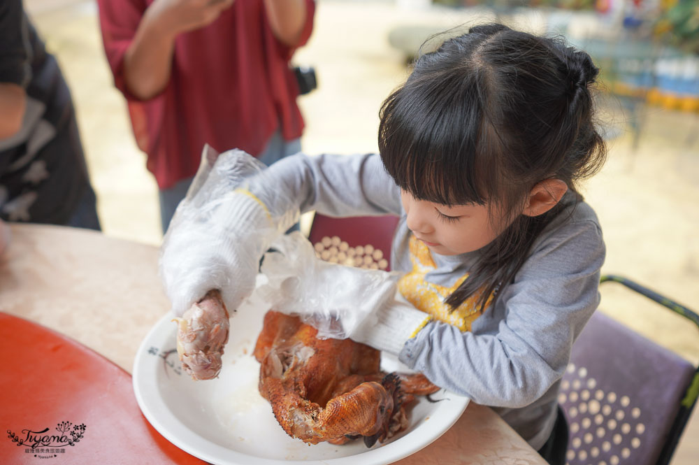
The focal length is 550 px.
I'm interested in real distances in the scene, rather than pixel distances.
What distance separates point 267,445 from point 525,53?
0.66 m

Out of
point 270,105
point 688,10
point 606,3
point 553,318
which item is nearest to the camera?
point 553,318

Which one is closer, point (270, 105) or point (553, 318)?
point (553, 318)

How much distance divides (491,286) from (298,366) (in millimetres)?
329

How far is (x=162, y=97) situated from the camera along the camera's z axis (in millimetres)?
1442

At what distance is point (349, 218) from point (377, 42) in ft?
18.9

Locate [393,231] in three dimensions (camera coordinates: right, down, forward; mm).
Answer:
(101, -3, 1270)

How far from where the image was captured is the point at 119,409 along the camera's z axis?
828 millimetres

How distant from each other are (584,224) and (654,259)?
8.12 feet

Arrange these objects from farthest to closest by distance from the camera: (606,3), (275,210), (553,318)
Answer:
(606,3)
(275,210)
(553,318)

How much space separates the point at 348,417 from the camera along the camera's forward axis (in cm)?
74

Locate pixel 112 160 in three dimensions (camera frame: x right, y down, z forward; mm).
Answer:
(-1675, -508, 3879)

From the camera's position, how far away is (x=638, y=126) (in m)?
3.95

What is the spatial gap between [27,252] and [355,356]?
2.77 ft

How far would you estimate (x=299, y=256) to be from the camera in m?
0.91

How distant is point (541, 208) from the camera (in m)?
0.79

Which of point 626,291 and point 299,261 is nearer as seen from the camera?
point 299,261

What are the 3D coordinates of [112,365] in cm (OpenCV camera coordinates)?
(-39, 22, 91)

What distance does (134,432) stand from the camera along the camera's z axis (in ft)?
2.59

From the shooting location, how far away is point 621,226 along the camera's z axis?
3250 millimetres

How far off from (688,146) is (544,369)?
4.28 metres

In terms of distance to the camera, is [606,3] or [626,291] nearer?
[626,291]

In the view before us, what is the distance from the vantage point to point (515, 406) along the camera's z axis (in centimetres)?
80
